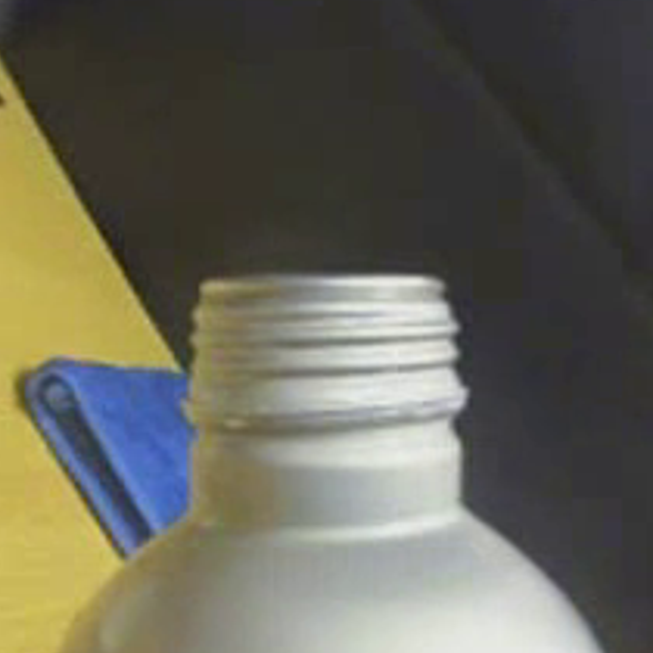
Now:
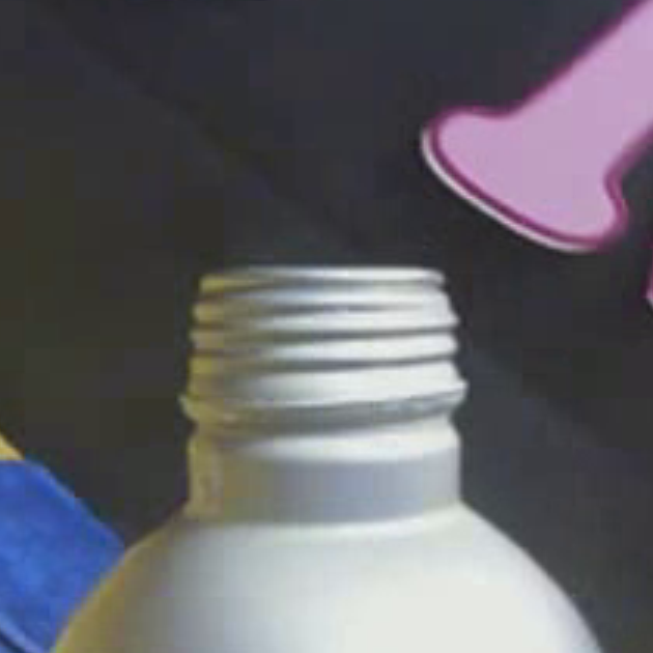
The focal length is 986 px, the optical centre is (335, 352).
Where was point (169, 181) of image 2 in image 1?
[449, 140]
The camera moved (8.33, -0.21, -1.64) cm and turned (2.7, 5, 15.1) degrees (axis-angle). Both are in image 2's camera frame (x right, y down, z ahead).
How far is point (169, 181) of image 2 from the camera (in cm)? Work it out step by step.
In image 1: (449, 140)
Lens distortion: too large to triangulate
Depth by eye: about 58.4 cm
